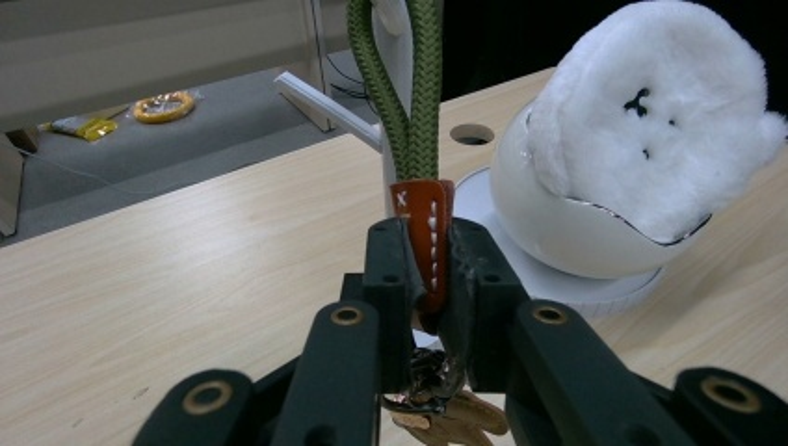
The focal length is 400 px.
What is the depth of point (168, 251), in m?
0.325
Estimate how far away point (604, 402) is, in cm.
5.2
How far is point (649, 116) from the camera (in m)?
0.230
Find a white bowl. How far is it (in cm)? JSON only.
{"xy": [567, 231], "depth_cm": 22.6}
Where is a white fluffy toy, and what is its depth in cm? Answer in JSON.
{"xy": [655, 131], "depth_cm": 23.1}
